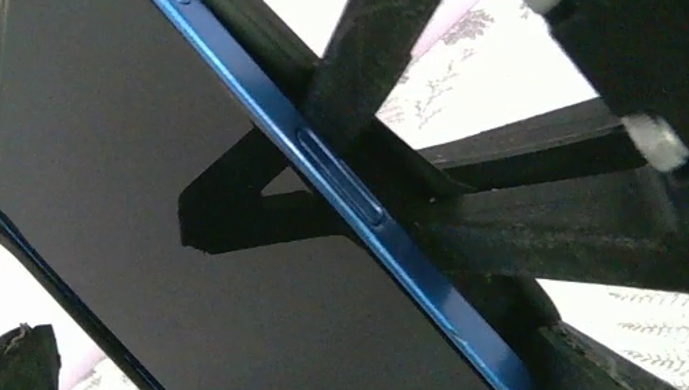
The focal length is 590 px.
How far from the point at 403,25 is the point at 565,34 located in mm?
17

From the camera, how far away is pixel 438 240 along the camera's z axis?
8.7 centimetres

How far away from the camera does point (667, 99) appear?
6.0 centimetres

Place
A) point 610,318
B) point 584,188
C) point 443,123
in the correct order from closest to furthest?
point 584,188 → point 610,318 → point 443,123

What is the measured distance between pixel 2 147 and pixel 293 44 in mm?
59

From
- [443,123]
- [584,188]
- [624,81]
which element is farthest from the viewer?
[443,123]

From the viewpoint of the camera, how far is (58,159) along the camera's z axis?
97 mm

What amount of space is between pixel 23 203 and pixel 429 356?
7.8cm

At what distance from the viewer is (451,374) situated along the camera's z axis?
0.09 metres

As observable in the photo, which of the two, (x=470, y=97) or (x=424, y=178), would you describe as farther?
(x=470, y=97)

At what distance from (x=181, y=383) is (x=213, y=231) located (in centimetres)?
4.0

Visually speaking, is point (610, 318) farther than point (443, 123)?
No

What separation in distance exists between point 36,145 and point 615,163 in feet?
0.30

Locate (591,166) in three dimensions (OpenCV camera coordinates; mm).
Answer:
(36, -4, 91)

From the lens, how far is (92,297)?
0.374 ft

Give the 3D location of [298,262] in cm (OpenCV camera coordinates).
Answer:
(-0.7, 1.0, 8.9)

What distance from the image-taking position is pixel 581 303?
1.309 ft

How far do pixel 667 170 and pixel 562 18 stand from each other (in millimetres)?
20

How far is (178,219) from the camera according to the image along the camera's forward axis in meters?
0.09

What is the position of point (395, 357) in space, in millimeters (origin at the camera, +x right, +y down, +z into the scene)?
(7, 24, 91)

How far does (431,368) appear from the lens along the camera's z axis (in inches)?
3.54

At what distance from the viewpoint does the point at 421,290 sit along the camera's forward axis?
3.28 inches
